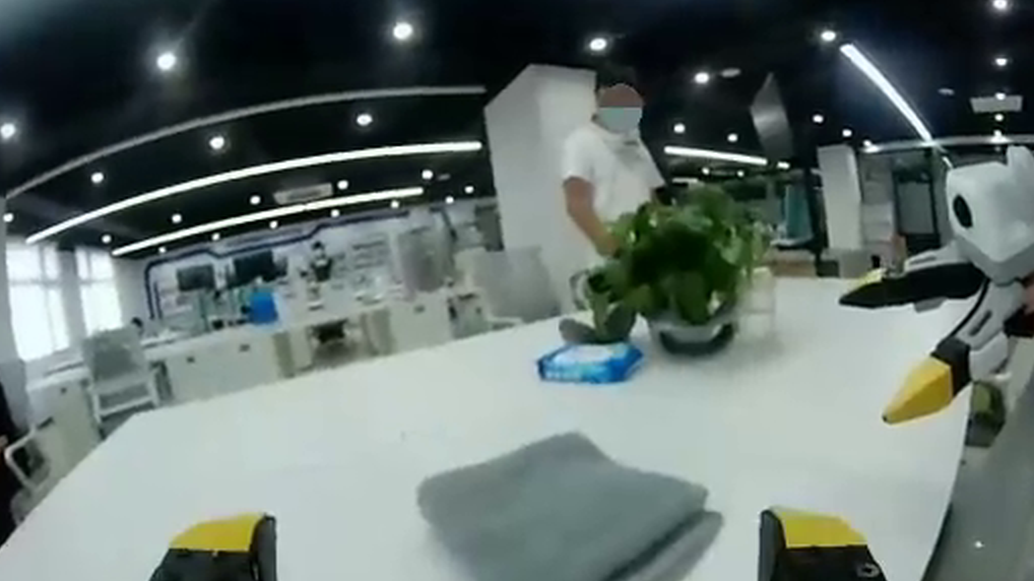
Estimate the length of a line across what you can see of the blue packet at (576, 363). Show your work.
Actual size ≈ 18.4 cm
Edges: (537, 363), (640, 363)
Size in pixels = 640 - 537 = 103 px
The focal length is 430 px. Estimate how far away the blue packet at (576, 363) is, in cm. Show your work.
Distance from the camera = focal length * actual size / size in pixels = 430 * 18.4 / 103 = 76.8 cm
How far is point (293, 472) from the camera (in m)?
0.502
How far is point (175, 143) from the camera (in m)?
2.988
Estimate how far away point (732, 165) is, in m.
4.820
